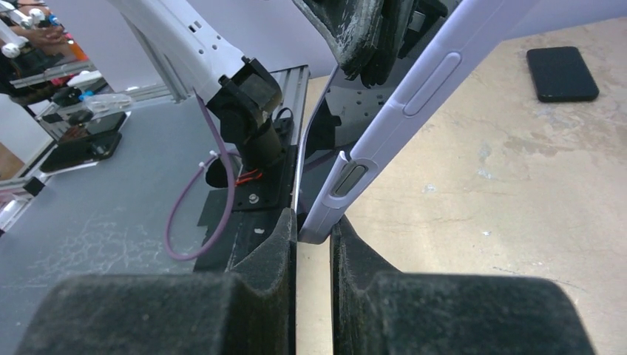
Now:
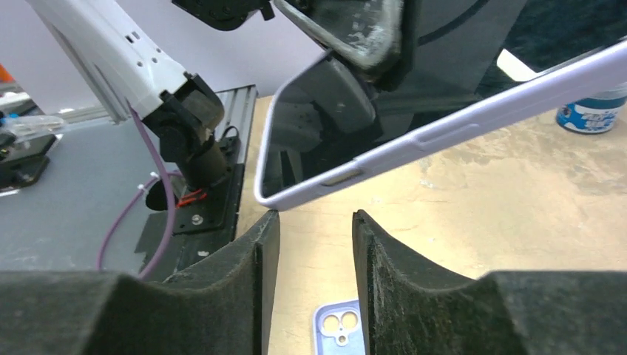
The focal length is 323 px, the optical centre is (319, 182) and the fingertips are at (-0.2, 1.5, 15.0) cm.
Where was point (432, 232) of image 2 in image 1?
[488, 225]
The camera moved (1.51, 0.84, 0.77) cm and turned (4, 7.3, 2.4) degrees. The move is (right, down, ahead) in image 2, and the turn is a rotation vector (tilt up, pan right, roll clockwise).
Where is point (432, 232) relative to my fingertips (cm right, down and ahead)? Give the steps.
Match in image 1: (488, 225)
Lens distortion: small, but the shift is too small to rely on once the turn is undone
Depth by eye ≈ 35.2 cm
Right of the camera = (x − centre x) × depth / focal length = (432 − 319) × 35.2 / 323 = 12.3 cm
Down from the camera = (y − centre y) × depth / focal length = (232 − 182) × 35.2 / 323 = 5.4 cm
From the fingertips = (right, down, depth) − fingertips = (12.3, 5.4, 35.2) − (-0.2, 1.5, 15.0) = (12.5, 3.9, 20.2) cm
Between the fingers? no
